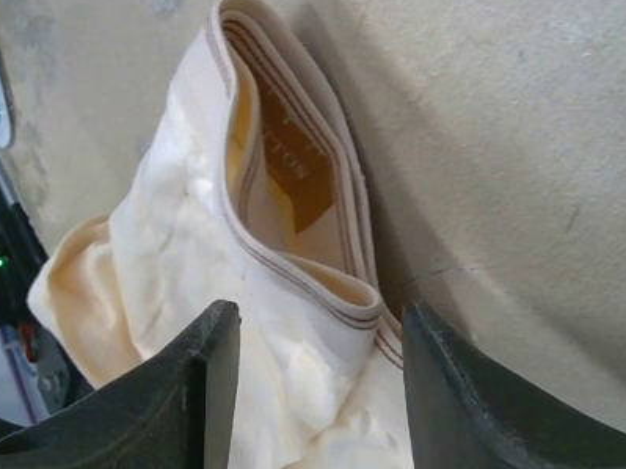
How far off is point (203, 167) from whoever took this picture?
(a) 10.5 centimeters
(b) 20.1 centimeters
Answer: b
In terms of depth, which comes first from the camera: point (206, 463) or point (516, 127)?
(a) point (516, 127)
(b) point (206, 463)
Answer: b
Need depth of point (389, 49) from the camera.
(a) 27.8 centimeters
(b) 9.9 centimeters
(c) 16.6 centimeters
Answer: c
